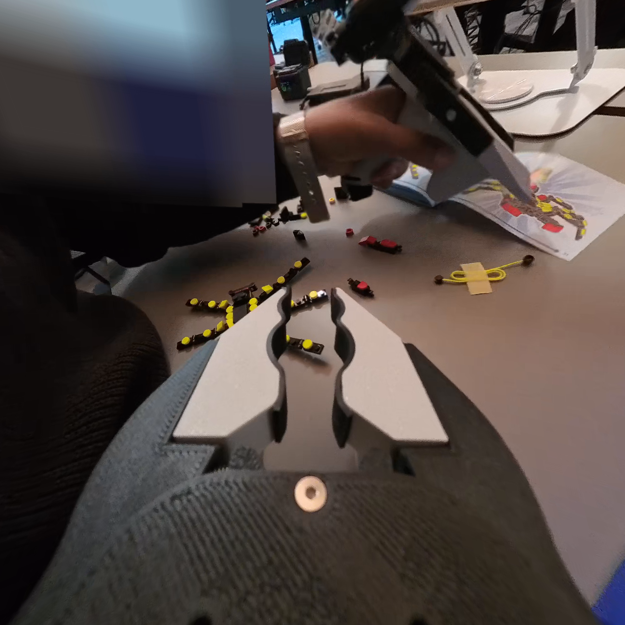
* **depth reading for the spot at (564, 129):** 11 inches
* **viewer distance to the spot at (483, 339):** 7 inches
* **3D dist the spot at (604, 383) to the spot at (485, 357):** 2 inches
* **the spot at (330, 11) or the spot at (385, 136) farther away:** the spot at (330, 11)
